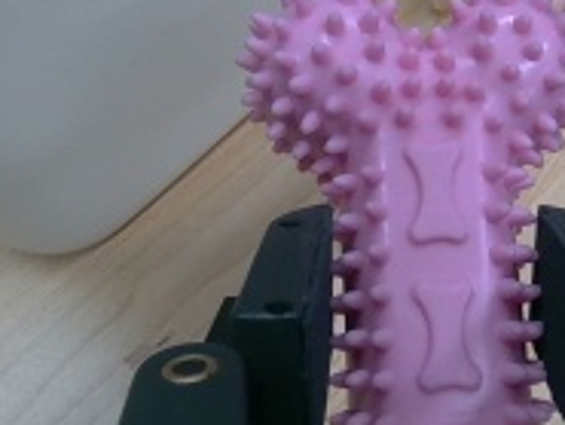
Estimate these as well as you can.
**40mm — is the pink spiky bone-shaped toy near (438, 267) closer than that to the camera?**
nope

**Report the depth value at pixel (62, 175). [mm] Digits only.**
211

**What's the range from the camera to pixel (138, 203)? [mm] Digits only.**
256

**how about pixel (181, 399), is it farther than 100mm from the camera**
nope

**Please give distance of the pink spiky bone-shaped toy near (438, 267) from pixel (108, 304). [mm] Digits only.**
193

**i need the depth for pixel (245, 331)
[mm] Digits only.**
73

